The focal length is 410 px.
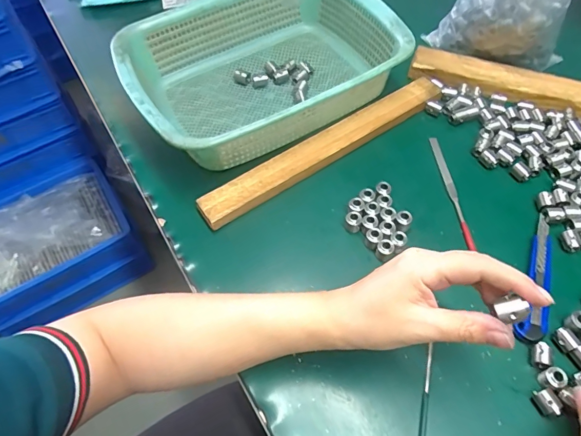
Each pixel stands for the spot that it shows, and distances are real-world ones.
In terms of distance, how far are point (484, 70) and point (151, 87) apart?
1.314ft

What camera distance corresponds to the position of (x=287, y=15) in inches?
21.24

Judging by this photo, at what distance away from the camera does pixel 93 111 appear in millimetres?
1214

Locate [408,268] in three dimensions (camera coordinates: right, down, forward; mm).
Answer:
(73, 31, 249)

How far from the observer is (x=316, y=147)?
1.446 feet

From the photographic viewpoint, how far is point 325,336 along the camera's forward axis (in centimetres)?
27.4

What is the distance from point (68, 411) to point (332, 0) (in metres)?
0.497

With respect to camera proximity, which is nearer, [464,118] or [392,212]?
[392,212]

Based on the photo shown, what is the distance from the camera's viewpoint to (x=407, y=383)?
12.62 inches

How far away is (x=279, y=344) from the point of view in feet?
0.955

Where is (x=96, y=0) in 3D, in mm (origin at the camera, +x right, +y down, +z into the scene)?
(-276, -312, 605)

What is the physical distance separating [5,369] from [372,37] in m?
0.470

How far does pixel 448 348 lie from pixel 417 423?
6.5cm

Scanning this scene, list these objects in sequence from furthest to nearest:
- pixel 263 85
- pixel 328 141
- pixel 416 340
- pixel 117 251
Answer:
pixel 117 251, pixel 263 85, pixel 328 141, pixel 416 340

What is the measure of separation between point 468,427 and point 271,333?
17.0 cm

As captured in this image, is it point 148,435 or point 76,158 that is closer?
point 148,435

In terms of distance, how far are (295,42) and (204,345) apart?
41.5 cm

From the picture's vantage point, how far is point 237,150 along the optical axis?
0.411 m

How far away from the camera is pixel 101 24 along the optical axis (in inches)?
23.96

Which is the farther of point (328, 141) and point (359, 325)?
point (328, 141)

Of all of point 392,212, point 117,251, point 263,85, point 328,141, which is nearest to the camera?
point 392,212

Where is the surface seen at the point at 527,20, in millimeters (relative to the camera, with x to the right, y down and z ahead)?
(257, -214, 429)

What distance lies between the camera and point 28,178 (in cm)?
108.9
